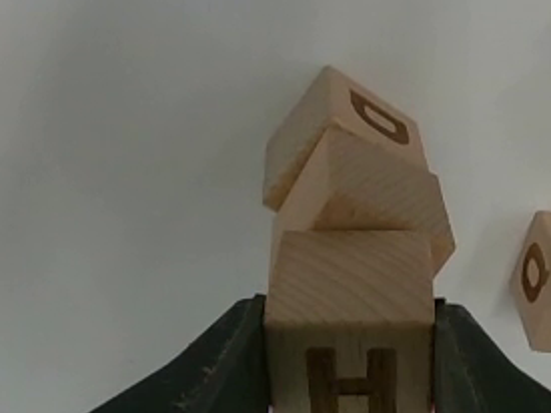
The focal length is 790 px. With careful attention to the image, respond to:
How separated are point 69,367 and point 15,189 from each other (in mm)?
67

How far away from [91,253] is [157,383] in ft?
0.45

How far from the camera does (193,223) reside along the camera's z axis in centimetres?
22.8

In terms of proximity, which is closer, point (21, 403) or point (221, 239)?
point (221, 239)

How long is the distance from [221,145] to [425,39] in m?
0.06

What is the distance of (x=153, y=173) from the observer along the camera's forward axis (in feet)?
0.72

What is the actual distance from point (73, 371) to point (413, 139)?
0.453ft

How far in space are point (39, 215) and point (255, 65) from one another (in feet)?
0.25

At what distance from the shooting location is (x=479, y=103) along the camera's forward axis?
204 millimetres

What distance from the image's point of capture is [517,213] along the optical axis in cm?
22.2

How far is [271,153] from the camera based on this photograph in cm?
20.7

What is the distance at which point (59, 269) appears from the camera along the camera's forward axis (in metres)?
0.24

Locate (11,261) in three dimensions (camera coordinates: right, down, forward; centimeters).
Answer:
(-7.5, 1.6, 23.8)

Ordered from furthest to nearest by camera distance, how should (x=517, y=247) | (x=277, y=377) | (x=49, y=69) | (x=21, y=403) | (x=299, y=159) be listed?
(x=21, y=403), (x=517, y=247), (x=49, y=69), (x=299, y=159), (x=277, y=377)

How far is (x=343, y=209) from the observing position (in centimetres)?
15.4

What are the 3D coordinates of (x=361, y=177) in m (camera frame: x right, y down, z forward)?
(0.018, -0.006, 0.162)

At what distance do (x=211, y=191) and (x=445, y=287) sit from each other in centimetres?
7.7

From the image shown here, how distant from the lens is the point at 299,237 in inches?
6.03

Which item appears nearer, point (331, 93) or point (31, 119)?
point (331, 93)

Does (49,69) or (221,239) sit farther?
(221,239)

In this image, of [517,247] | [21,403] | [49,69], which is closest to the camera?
[49,69]

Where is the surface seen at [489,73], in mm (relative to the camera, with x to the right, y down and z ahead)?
(56, -35, 199)

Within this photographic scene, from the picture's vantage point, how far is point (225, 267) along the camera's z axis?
9.31 inches
